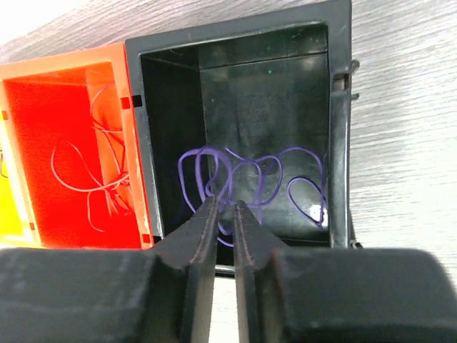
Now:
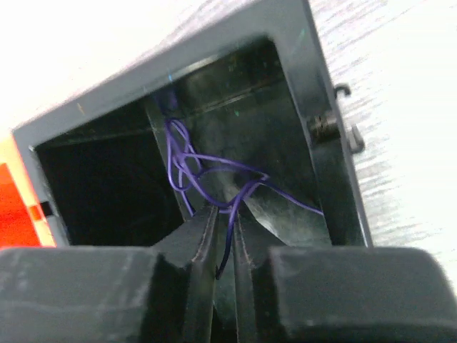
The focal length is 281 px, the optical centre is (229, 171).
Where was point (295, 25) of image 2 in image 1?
[342, 20]
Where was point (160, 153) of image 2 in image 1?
[201, 90]
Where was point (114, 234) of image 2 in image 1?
[169, 135]
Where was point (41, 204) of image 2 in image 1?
[133, 96]
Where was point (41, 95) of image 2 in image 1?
[102, 19]
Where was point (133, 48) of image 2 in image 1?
[198, 1]
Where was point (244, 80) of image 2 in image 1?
[284, 48]
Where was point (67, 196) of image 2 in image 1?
[151, 96]
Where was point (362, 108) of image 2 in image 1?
[358, 88]
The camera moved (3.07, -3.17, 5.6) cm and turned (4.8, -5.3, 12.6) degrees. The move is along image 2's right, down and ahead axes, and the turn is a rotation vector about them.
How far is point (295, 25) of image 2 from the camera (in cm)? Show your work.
Match in image 1: (342, 20)
Lens distortion: small
Corrected for the turn = (342, 20) rotated by (-4.8, 5.3, -12.6) degrees = (334, 21)
Disparity in x = 334 - 295 = 39 px
Pixels from centre = 334 - 229 = 105 px
Depth = (focal length × move right - pixels from centre × move ahead) / disparity = (281 × 3.07 - 105 × 5.6) / 39 = (862.67 - 588) / 39 = 274.67 / 39 = 7.0 cm
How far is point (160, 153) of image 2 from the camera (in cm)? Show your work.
Match in image 1: (201, 90)
Lens distortion: small
Corrected for the turn = (201, 90) rotated by (-4.8, 5.3, -12.6) degrees = (213, 120)
Disparity in x = 213 - 160 = 53 px
Pixels from centre = 213 - 229 = -16 px
Depth = (focal length × move right - pixels from centre × move ahead) / disparity = (281 × 3.07 - (-16) × 5.6) / 53 = (862.67 - (-89.6)) / 53 = 952.27 / 53 = 18.0 cm
